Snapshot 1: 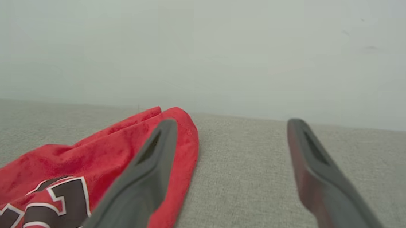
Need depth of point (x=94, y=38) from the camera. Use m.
0.654 m
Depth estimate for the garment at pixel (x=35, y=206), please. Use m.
0.232 m
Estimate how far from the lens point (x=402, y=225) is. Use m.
0.222 m
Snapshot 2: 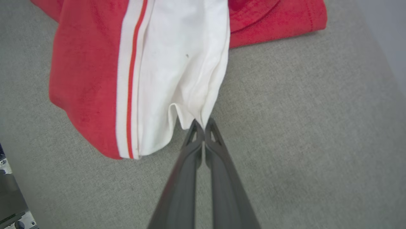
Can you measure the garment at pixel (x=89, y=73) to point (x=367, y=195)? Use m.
0.312 m
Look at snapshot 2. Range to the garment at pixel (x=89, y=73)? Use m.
0.119 m
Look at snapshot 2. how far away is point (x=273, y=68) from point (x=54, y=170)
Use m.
0.257 m
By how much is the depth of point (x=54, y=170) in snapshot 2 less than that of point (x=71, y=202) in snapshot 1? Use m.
0.086 m
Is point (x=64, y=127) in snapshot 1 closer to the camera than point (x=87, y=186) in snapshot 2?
No
